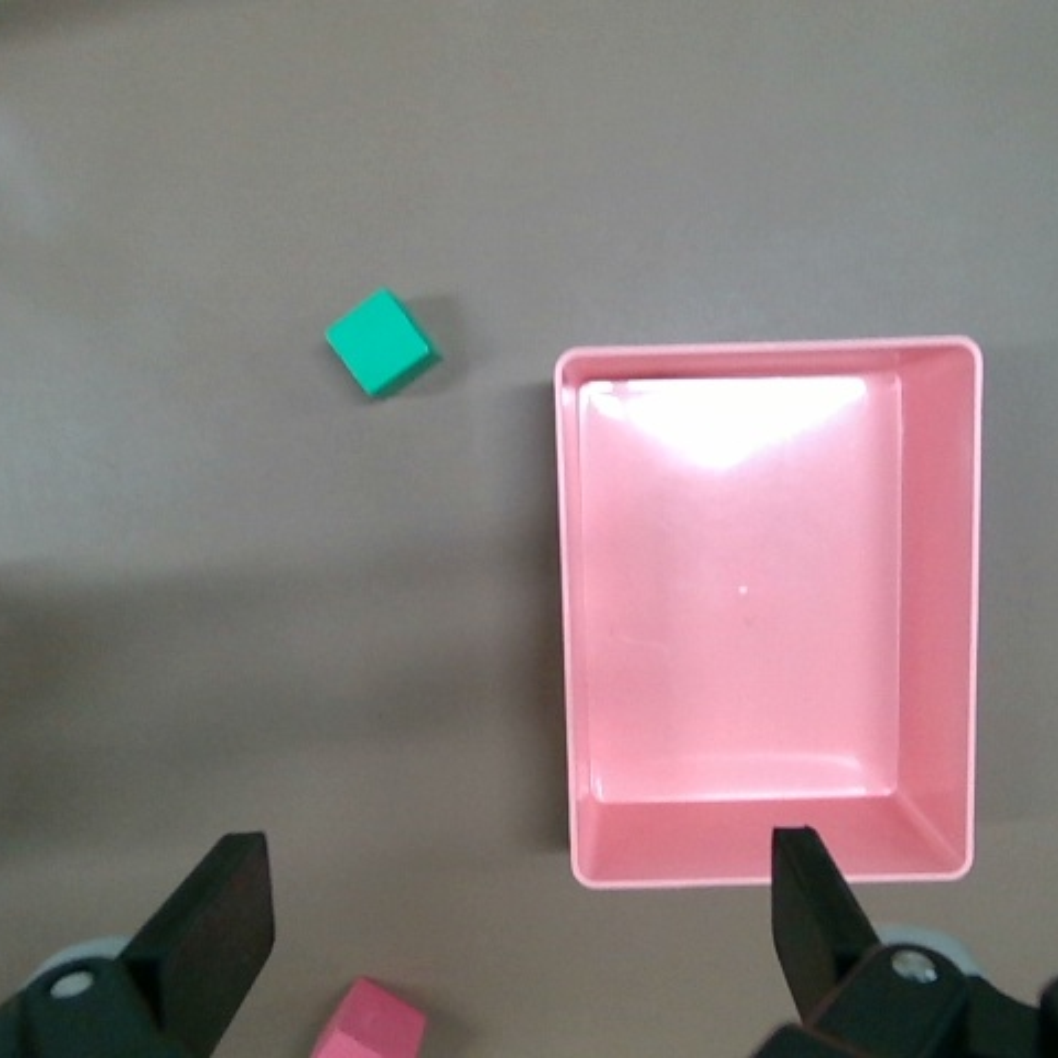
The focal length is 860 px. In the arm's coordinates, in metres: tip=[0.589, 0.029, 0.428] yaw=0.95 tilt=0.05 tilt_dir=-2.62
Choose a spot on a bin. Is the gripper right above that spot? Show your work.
Bin: at (774, 353)
Going straight down, the gripper lands at: (587, 558)
Offset right in the picture ≈ 0.116 m
Offset up in the picture ≈ 0.132 m
Picture right, in the arm's axes = (cos(yaw), sin(yaw)) = (cos(0.95), sin(0.95)) = (0.582, 0.813)
Picture up, in the arm's axes = (-sin(yaw), cos(yaw)) = (-0.813, 0.582)
Move = offset right × picture right + offset up × picture up = 0.116 × (0.582, 0.813) + 0.132 × (-0.813, 0.582) = (-0.040, 0.171) m
Target = tip + move = (0.589, 0.029) + (-0.040, 0.171) = (0.549, 0.200) m
Distance to move = √((-0.040)² + 0.171²) = 0.176 m
Lined up (within 0.02 m)? 0.176 ≥ 0.02, so no
